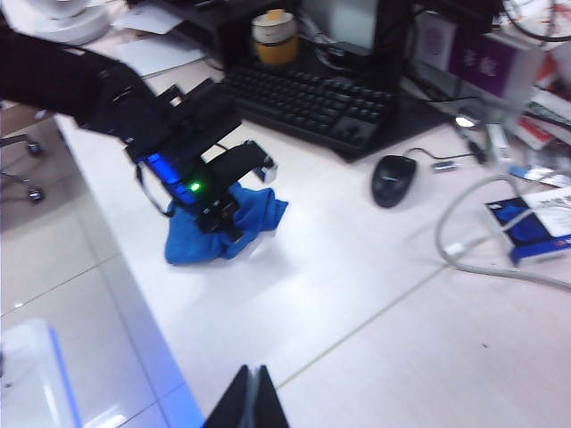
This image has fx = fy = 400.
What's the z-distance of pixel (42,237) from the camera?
It's roughly 160.9 centimetres from the lens.
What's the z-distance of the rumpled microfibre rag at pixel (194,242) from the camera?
It's roughly 55.4 centimetres from the lens.
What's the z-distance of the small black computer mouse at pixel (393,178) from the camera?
It's roughly 59.9 centimetres from the lens.
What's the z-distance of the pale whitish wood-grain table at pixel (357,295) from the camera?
It's roughly 51.0 centimetres from the lens.
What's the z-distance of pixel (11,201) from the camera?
It's roughly 177.6 centimetres from the lens.
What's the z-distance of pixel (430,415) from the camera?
It's roughly 41.1 centimetres from the lens.
